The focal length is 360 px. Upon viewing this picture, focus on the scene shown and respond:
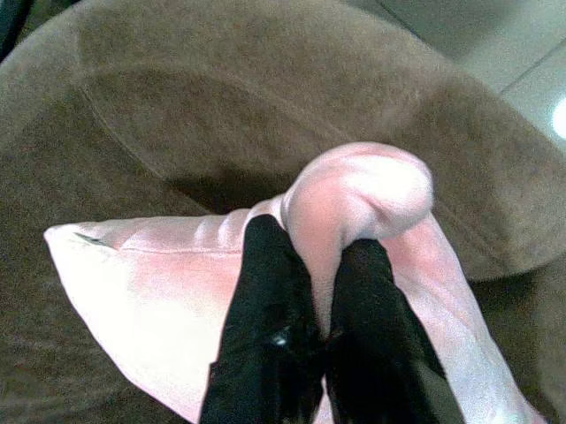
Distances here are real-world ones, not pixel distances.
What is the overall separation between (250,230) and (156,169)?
250 mm

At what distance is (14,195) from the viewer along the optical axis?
0.34 meters

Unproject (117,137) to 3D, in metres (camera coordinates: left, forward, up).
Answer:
(0.137, 0.295, 0.059)

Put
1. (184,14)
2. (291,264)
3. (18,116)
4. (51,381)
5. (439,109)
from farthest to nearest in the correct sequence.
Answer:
(51,381) → (18,116) → (184,14) → (439,109) → (291,264)

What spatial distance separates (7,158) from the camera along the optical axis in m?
0.33

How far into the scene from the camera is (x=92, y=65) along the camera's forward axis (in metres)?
0.29

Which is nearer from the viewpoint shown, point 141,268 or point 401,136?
point 141,268

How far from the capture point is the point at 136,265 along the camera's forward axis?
0.17m

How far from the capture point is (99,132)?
0.30 meters

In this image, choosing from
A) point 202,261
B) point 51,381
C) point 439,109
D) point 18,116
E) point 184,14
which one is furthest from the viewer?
point 51,381

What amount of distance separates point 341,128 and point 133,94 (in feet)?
0.54

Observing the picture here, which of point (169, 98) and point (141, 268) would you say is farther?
point (169, 98)

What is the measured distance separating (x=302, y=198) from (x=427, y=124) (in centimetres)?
17.4

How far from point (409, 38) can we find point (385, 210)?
0.20 metres

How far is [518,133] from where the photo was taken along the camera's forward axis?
22.6 centimetres

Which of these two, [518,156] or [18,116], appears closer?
[518,156]

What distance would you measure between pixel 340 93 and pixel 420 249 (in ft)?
0.43

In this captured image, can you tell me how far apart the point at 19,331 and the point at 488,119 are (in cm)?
51.8

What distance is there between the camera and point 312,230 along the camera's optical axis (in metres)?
0.07

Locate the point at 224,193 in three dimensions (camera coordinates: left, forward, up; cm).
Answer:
(4.9, 29.8, 1.2)

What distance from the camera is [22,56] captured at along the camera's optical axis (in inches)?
12.70

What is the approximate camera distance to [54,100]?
0.30m

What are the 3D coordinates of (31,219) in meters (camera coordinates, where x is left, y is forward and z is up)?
(0.249, 0.353, -0.011)
